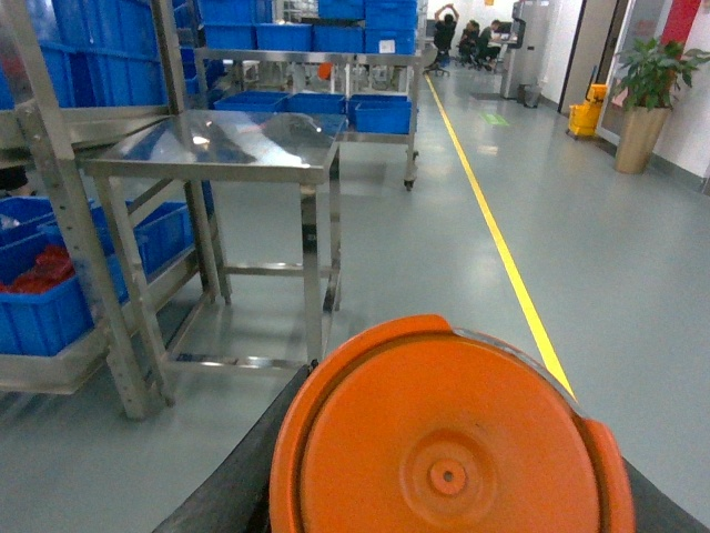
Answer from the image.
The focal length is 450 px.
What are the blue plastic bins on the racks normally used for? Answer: Storing and carrying items
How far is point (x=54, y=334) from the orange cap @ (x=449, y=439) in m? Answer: 1.238
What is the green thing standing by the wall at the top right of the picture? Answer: A potted plant
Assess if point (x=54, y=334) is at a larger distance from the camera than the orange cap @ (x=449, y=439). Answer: Yep.
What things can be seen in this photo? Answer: There are blue plastic bins on metal racks, a metal table, a round orange object, a yellow floor line, a potted plant, a yellow bucket and some people in the background.
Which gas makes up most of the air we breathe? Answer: Nitrogen
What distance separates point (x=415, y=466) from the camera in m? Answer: 0.069
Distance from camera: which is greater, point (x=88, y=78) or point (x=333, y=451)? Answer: point (x=88, y=78)
